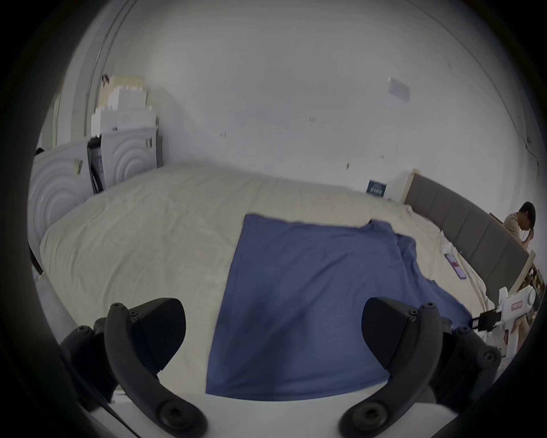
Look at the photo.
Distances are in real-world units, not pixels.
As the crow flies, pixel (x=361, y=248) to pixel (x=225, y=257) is 15.9 inches.
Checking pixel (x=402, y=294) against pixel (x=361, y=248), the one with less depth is pixel (x=402, y=294).
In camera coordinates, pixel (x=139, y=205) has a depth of 19.2 inches.
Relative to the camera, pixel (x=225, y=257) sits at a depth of 14.4 inches.
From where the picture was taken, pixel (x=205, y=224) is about 18.3 inches away.
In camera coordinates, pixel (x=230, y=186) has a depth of 31.0 inches.
